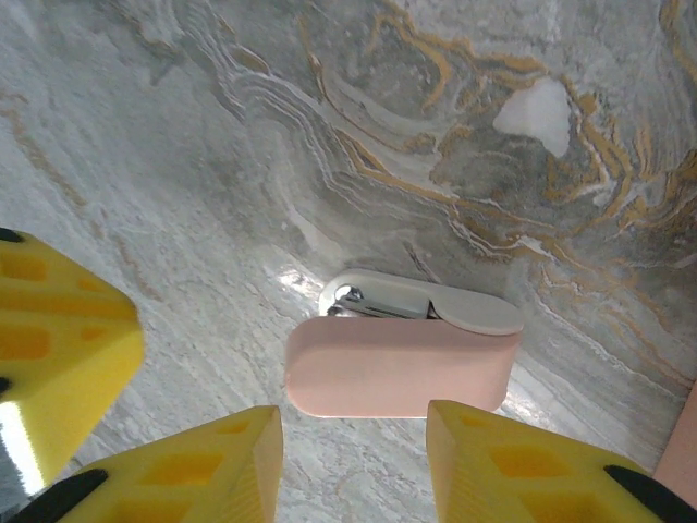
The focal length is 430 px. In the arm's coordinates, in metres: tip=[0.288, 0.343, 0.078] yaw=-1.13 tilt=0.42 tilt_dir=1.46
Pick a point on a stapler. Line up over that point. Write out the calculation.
Stapler: at (398, 365)
Going straight down, the gripper lands at: (376, 387)
Offset right in the picture ~ 0.005 m
Offset up in the picture ~ 0.005 m
Picture right, in the arm's axes = (cos(yaw), sin(yaw)) = (cos(-1.13), sin(-1.13)) = (0.427, -0.904)
Picture up, in the arm's axes = (-sin(yaw), cos(yaw)) = (0.904, 0.427)
Move = offset right * picture right + offset up * picture up = 0.005 * (0.427, -0.904) + 0.005 * (0.904, 0.427) = (0.007, -0.002) m
New position = tip + move = (0.288, 0.343) + (0.007, -0.002) = (0.295, 0.341) m
Distance to move = sqrt(0.007**2 + (-0.002)**2) = 0.007 m
Already lined up (within 0.02 m)? 0.007 < 0.02, so yes
